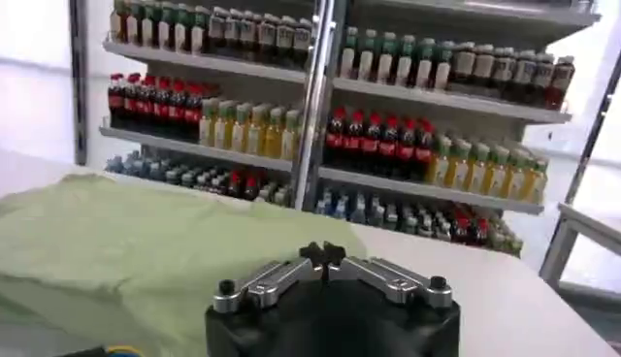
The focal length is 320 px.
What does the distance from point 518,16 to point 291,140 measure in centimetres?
95.4

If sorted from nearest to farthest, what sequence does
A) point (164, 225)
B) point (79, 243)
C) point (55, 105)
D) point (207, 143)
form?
point (79, 243) → point (164, 225) → point (207, 143) → point (55, 105)

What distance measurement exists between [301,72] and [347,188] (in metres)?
0.571

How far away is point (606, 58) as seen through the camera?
155.4cm

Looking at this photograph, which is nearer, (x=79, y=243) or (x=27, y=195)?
(x=79, y=243)

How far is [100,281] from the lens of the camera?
32.8 centimetres

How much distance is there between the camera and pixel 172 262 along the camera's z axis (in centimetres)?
38.4

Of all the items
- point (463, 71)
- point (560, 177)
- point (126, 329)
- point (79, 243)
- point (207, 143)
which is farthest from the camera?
point (560, 177)

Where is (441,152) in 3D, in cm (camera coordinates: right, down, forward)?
(49.7, -12.5, 125.0)

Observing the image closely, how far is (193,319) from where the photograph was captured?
0.989ft

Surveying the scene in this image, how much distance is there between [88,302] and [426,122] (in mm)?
1325

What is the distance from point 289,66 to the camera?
130.7 cm

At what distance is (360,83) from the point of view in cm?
123.4

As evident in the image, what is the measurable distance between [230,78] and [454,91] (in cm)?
102.7

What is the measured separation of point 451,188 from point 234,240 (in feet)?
3.409

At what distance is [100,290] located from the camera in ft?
1.036

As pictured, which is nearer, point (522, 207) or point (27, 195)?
point (27, 195)

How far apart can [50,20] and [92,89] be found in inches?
17.41

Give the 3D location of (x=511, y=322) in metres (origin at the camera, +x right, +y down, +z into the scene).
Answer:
(0.237, 0.165, 0.382)

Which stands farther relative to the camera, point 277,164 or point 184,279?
point 277,164

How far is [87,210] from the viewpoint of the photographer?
483 millimetres

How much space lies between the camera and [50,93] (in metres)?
2.058

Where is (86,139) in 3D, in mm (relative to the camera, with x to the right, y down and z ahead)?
(-1523, -306, 2130)
